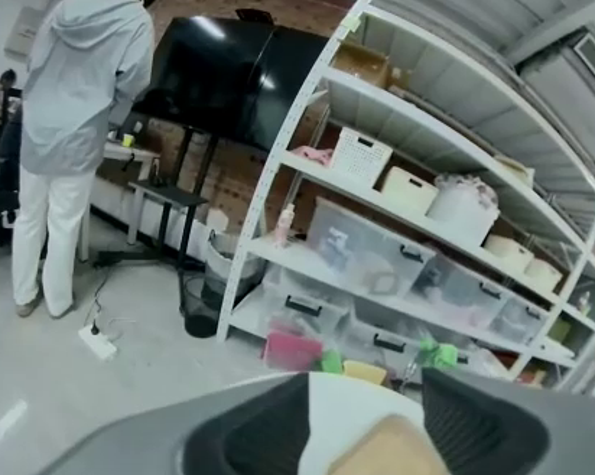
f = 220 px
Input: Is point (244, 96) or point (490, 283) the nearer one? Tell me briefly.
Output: In the comparison between point (244, 96) and point (490, 283), the closer to the camera is point (490, 283).
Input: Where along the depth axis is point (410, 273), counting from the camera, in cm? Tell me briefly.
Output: Measured from the camera, point (410, 273) is 93.0 cm away.
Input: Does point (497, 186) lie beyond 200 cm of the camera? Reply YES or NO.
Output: NO
